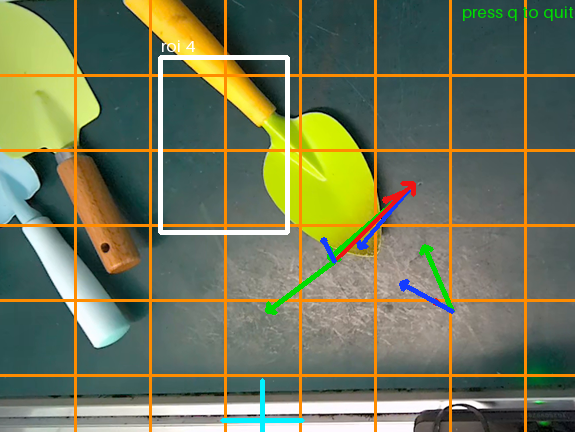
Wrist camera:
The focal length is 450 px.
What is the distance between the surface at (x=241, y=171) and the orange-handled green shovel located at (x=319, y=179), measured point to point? Close to 5.9 centimeters.
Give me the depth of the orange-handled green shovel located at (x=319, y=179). I'd say 32.0 centimeters.
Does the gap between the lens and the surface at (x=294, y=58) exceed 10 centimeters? yes
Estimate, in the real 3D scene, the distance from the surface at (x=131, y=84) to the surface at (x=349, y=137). I'd say 15.9 centimeters.
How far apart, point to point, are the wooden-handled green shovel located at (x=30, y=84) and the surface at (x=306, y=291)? I get 23.4 centimeters.
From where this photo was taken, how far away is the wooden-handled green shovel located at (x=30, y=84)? About 38.3 centimeters from the camera.
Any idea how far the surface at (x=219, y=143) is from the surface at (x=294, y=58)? 7.8 centimeters
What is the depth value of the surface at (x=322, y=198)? 32.1 centimeters.
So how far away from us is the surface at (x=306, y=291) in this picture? The surface at (x=306, y=291) sits about 34.8 centimeters away.
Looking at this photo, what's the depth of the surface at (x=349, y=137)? That's 30.5 centimeters.
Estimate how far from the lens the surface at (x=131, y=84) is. Maybe 36.1 centimeters.
